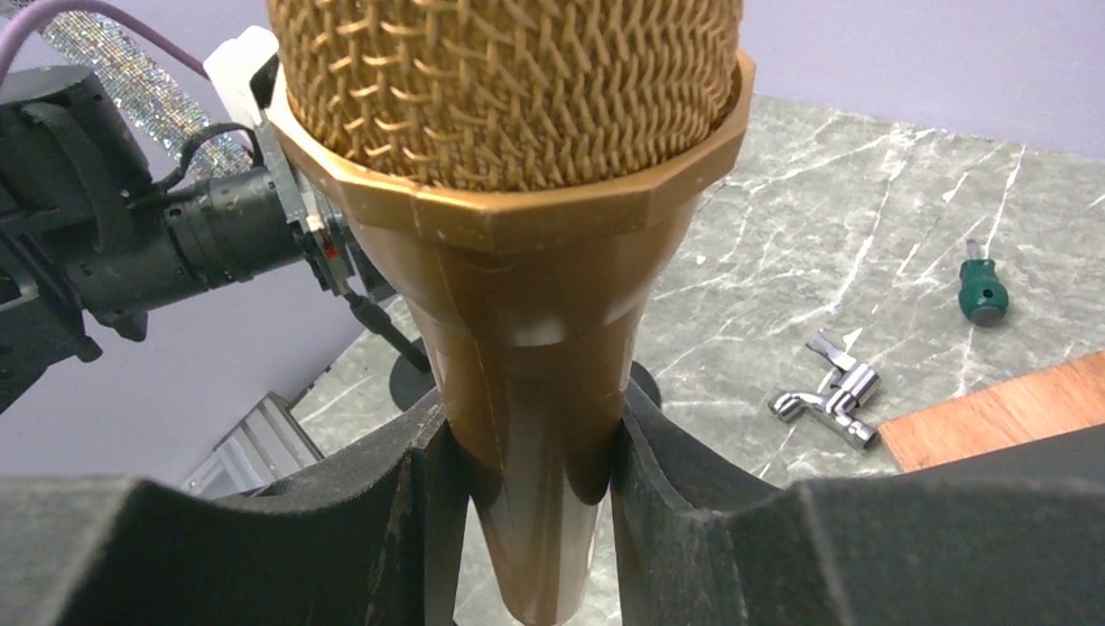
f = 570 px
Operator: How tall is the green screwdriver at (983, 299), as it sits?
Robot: 3.3 centimeters
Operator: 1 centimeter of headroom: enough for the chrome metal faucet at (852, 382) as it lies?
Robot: no
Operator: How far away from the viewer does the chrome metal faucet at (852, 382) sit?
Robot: 47.2 centimeters
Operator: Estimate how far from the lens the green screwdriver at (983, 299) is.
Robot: 46.6 centimeters
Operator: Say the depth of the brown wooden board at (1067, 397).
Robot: 42.1 centimeters
